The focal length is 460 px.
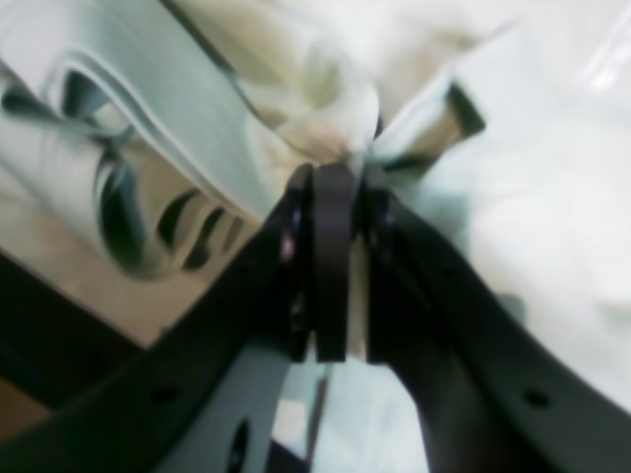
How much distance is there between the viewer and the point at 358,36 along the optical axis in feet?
0.447

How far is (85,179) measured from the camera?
15.0 cm

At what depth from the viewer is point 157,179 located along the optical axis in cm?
15.4

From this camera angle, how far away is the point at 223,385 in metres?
0.063

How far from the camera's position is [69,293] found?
0.213m

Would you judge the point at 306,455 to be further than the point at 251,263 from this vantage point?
Yes

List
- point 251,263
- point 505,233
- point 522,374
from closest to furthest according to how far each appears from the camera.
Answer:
point 522,374
point 251,263
point 505,233

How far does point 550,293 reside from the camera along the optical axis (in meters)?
0.132

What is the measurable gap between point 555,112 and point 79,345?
22.0cm

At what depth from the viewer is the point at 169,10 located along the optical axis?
0.476ft

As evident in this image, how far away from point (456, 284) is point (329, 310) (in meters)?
0.031

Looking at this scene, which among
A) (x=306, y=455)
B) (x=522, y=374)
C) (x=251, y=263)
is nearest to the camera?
(x=522, y=374)

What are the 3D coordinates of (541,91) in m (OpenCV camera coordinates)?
(0.062, -0.040, 0.121)

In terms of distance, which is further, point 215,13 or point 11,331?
point 11,331

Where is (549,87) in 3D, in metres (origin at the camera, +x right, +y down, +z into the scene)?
(0.064, -0.041, 0.120)

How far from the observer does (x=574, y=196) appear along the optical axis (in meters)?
0.124

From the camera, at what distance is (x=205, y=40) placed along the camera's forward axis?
5.66 inches

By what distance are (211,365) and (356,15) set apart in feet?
0.375

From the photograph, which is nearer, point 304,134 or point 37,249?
point 304,134

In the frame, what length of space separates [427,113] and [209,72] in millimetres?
70

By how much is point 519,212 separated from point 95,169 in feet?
0.425

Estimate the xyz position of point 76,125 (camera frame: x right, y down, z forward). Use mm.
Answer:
(-77, -36, 153)

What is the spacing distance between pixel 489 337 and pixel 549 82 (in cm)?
8.7
